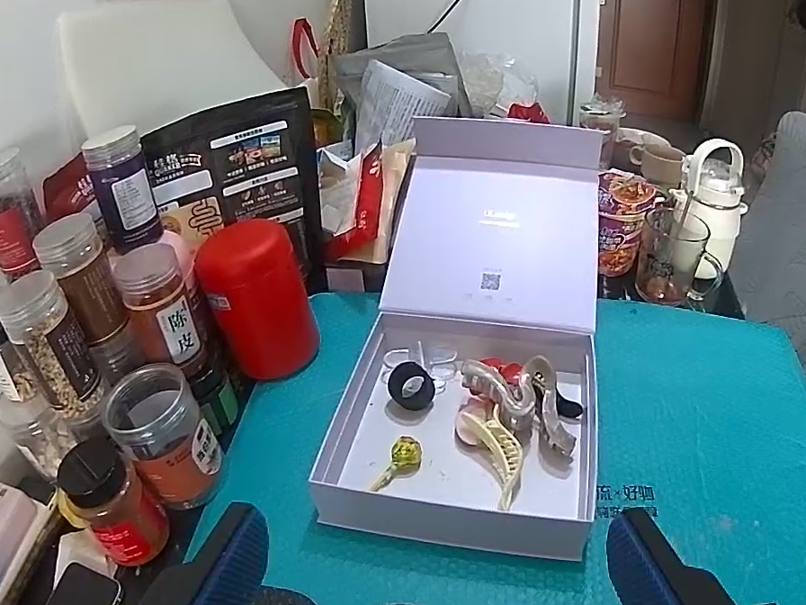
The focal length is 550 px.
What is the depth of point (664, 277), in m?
0.643
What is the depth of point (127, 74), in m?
0.502
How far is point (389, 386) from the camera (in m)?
0.531
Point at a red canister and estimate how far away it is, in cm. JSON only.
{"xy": [246, 268], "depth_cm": 49.4}
